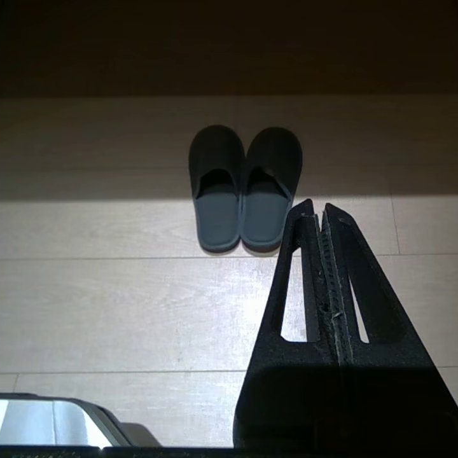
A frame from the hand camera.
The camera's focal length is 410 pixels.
Would you mind estimating how wide the slipper located at column 216, row 148 is?
Best guess: 0.092 meters.

Give the depth of the slipper located at column 216, row 148 relative to the camera.
It's about 0.780 meters away.

